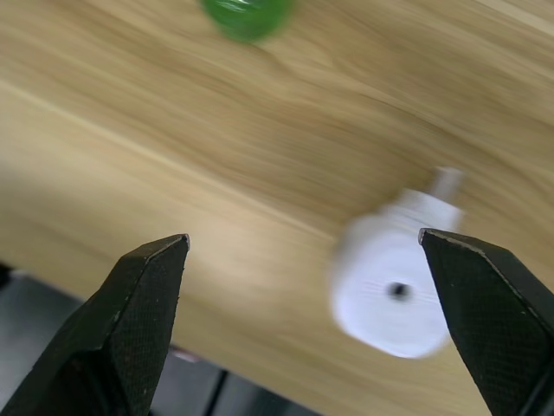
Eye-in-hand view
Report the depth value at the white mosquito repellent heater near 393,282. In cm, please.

Its depth is about 14.1 centimeters.

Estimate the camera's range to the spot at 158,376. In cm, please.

Looks like 7.7 centimeters.

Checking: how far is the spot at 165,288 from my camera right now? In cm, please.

Around 8.4 centimeters.

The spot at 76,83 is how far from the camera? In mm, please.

I'd say 179 millimeters.

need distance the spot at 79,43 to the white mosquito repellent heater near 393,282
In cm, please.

Looks like 19.6 centimeters.

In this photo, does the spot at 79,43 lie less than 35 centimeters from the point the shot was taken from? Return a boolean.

true

